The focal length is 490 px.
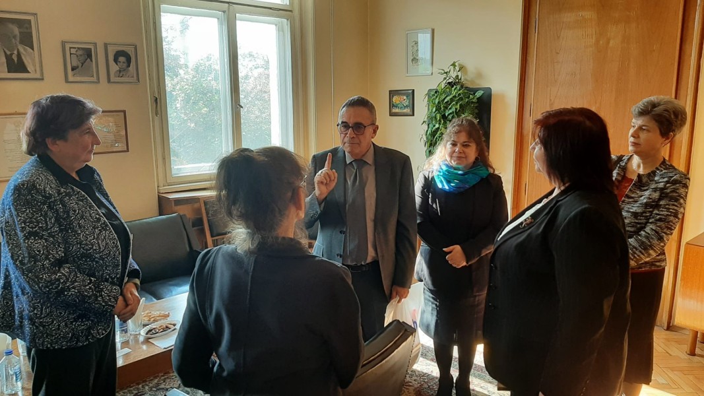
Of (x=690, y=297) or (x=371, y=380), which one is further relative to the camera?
(x=690, y=297)

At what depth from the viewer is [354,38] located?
4.79 m

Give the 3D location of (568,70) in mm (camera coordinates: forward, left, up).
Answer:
(3559, -1567, 924)

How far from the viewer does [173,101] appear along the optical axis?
398 cm

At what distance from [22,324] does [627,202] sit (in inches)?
88.4

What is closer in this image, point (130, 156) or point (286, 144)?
point (130, 156)

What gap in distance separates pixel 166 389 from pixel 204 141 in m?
2.20

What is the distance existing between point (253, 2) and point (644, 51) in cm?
306

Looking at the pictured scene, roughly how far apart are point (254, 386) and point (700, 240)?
2.85 m

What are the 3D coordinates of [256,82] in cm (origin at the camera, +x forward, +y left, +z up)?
(445, 87, 104)

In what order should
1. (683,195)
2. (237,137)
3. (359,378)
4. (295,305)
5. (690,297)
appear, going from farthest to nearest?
(237,137)
(690,297)
(683,195)
(359,378)
(295,305)

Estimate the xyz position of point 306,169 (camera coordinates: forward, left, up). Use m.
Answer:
(1.21, 0.11, 0.07)

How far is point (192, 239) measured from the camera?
374cm

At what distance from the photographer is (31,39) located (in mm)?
3197

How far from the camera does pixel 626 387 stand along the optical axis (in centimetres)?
214

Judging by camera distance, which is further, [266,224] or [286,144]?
[286,144]

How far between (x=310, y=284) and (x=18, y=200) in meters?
1.00

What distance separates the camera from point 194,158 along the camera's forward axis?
4172mm

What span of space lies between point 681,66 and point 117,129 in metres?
3.84

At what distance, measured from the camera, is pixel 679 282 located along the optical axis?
2965 mm

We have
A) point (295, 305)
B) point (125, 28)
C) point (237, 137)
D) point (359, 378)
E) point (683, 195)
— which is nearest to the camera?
point (295, 305)

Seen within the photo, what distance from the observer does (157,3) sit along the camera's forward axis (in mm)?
3750

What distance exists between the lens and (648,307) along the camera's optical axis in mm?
2004
